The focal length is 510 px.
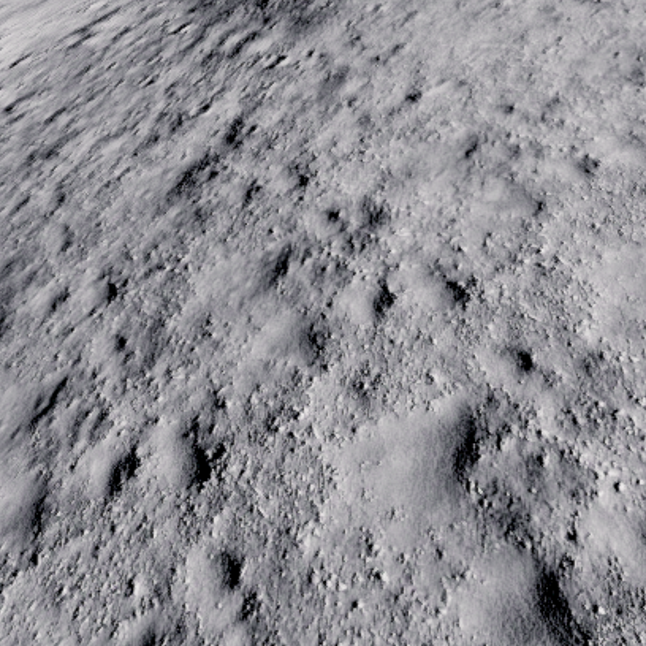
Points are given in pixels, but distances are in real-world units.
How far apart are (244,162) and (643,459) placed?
8.74m

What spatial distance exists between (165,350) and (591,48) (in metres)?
10.3

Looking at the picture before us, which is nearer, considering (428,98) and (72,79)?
(428,98)

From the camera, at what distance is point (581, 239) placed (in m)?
7.31

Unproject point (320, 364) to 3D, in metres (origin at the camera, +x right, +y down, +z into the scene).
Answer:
(-0.04, 0.57, 6.78)

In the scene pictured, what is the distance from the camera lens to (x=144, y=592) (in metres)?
5.22

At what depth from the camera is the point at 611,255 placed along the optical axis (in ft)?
23.0

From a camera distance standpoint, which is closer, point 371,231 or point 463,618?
point 463,618

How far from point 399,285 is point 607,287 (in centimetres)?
264

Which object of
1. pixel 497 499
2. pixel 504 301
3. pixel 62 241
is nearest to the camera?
pixel 497 499

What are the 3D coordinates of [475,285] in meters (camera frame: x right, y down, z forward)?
(2.11, -0.51, 7.16)

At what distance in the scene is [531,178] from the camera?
840cm

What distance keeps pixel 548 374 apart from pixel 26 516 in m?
6.56

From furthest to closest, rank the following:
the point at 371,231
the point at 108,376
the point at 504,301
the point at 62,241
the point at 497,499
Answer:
1. the point at 62,241
2. the point at 371,231
3. the point at 108,376
4. the point at 504,301
5. the point at 497,499

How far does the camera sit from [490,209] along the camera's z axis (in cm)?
812

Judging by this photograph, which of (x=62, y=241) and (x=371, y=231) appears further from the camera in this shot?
(x=62, y=241)

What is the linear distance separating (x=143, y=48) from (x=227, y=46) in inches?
141

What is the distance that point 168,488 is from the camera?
5989 mm

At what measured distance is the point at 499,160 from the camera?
888cm

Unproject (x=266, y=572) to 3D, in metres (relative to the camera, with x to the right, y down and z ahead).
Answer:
(-0.59, 2.57, 5.14)

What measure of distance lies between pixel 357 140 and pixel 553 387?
651cm

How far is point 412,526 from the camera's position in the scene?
204 inches

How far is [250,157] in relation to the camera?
35.3 feet
